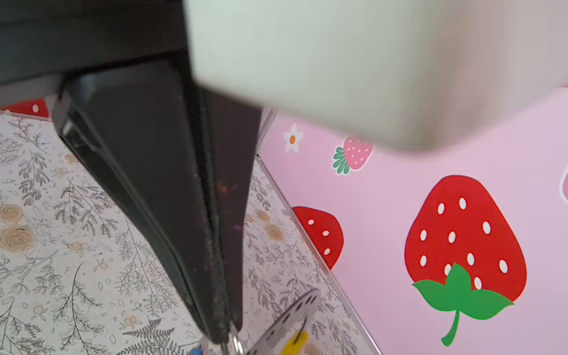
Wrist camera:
Input: between pixel <134, 310> and pixel <427, 232> which is further from camera
Options: pixel <427, 232> | pixel <134, 310>
Output: pixel <427, 232>
Input: How far from pixel <2, 200> is pixel <6, 286>?
Options: 2.0 inches | 4.9 inches | 7.8 inches | 3.1 inches
Output: 4.9 inches
Input: How far is pixel <6, 286> from me, looking through this camera?
Options: 15.9 inches | 10.8 inches
Output: 15.9 inches
